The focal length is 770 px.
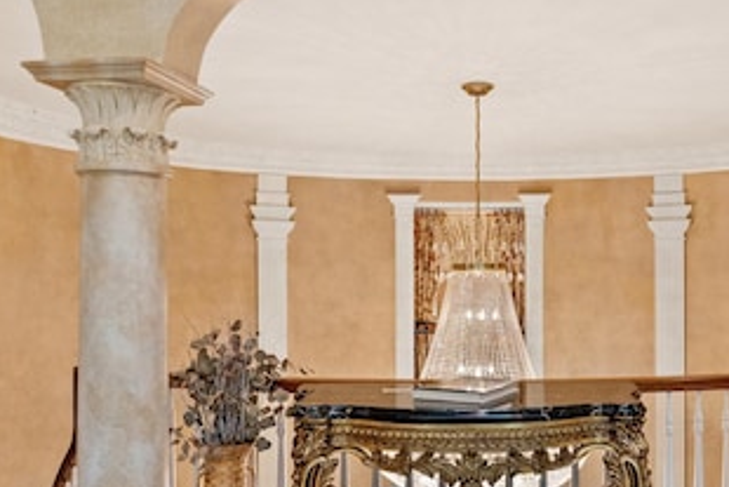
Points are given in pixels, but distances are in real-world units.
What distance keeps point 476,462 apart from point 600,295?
4.22 meters

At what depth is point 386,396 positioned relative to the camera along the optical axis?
9.46 ft

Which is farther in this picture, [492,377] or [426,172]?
[426,172]

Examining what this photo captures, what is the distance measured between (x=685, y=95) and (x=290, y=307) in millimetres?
3677

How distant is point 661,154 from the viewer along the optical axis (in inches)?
242

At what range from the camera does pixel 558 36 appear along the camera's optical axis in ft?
11.2

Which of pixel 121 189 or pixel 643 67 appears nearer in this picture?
pixel 121 189

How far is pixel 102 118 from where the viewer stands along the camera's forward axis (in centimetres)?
224

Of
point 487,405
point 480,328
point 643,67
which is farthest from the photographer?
point 643,67

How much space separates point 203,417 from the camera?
3.24m

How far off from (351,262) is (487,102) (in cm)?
254

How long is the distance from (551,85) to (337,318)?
323 cm

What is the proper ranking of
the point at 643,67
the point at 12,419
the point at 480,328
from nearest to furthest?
the point at 480,328, the point at 643,67, the point at 12,419

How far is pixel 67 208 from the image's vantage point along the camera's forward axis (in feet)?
17.5

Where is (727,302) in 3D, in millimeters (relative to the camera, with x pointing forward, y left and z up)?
(5933, -2961, -480)

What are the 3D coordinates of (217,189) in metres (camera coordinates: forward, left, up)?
(6.47, 1.16, 0.44)

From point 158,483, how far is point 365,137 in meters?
3.94

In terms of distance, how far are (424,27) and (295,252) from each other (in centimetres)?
356

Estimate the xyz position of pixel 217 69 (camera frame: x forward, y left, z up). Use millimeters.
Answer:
(4136, 740, 899)

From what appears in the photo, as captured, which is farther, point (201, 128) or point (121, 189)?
point (201, 128)

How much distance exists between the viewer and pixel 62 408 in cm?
520

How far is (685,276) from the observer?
6.16 metres

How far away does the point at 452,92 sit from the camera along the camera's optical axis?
14.5 ft
